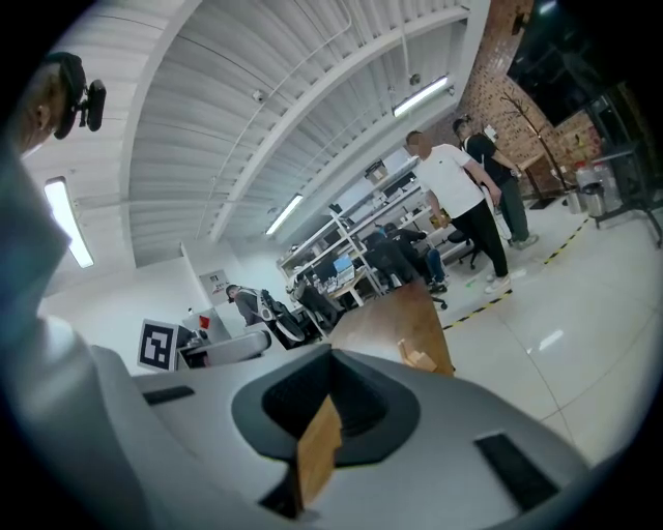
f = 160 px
### Is the surface at (321, 259) set back farther from the camera than the surface at (251, 173)? (yes/no)
Yes

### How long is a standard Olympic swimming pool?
A standard Olympic swimming pool is 50 metres long.

### What depth does the camera see the surface at (225, 253) at (cm)?
Around 277cm

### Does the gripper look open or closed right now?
It's hard to tell from this view.

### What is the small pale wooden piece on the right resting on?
The brown wooden tabletop.

### Depth check: which is nearer the camera, the worktop at pixel (398, 312) or the point at pixel (416, 357)?
The point at pixel (416, 357)

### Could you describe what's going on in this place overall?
This is a bright indoor workspace with a curved white ceiling, long lights and a glossy pale floor. Several people are around, some seated near desks and shelves and others standing. Part of the far wall is brick, with a large dark screen in front of it.

